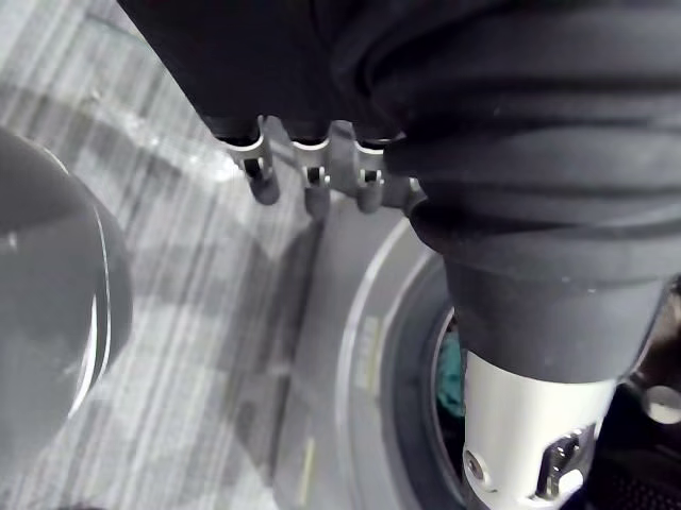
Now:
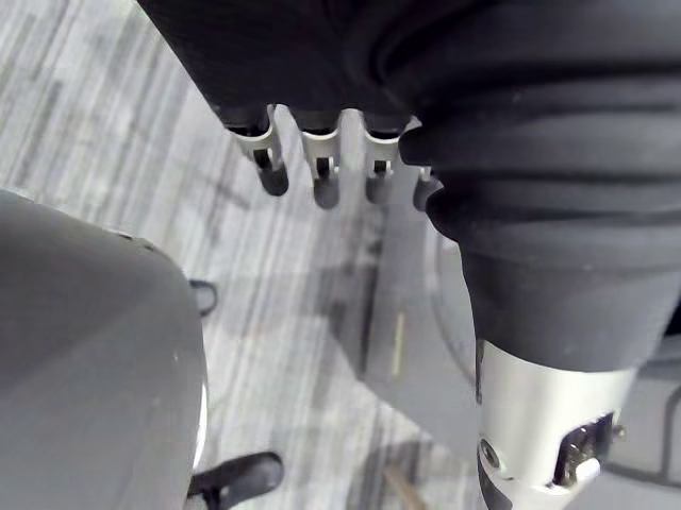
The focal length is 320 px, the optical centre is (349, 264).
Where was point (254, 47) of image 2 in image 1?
on the gripper
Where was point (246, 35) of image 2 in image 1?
on the gripper
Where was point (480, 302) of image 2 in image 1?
on the gripper
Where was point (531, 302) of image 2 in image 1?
on the gripper
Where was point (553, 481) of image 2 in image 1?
on the gripper
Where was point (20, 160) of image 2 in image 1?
out of view
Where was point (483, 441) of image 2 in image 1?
on the gripper
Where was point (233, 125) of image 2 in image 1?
on the gripper
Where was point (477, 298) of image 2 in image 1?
on the gripper
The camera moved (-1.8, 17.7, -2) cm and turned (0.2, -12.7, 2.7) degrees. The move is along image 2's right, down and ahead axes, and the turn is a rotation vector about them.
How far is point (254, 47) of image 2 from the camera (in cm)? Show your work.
In image 1: it moves with the camera, so can't triangulate
Depth ≈ 7.2 cm
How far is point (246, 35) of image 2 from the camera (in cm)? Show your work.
In image 1: it moves with the camera, so can't triangulate
Depth ≈ 6.8 cm
